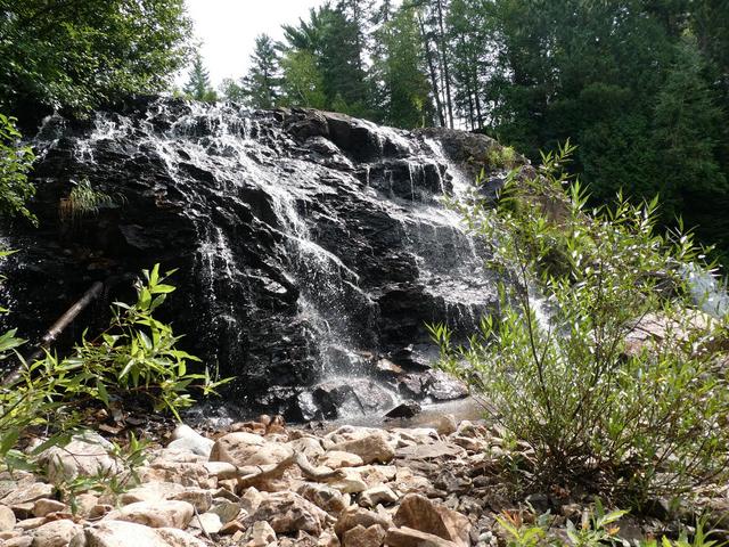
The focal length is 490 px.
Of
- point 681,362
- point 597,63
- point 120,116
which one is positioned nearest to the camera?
point 681,362

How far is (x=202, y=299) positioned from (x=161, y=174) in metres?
2.73

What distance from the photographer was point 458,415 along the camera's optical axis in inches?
241

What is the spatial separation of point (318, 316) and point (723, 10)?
25.0 meters

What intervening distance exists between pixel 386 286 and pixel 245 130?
5.55 m

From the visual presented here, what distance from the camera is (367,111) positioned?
91.7ft

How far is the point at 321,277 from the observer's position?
901cm

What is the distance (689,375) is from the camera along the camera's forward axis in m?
2.29

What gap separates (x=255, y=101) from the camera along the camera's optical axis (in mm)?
38250

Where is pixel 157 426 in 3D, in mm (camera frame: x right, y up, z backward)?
(-2389, -1770, -5648)

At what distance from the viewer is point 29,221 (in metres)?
7.57

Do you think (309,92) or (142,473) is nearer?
(142,473)

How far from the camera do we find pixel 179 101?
11.8m

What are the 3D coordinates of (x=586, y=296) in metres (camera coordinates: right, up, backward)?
(1.21, -0.13, -2.67)

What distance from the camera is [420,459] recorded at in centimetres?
346

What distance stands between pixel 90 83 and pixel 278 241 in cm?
543

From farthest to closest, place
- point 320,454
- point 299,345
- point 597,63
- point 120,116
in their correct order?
point 597,63, point 120,116, point 299,345, point 320,454

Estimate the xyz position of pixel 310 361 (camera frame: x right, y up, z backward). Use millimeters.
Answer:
(-843, -1375, -7613)

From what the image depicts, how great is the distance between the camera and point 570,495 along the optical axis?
2570 mm

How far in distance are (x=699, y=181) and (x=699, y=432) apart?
800 inches

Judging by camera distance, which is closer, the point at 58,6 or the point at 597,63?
the point at 58,6

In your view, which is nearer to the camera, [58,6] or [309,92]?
[58,6]

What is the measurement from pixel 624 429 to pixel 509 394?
596mm
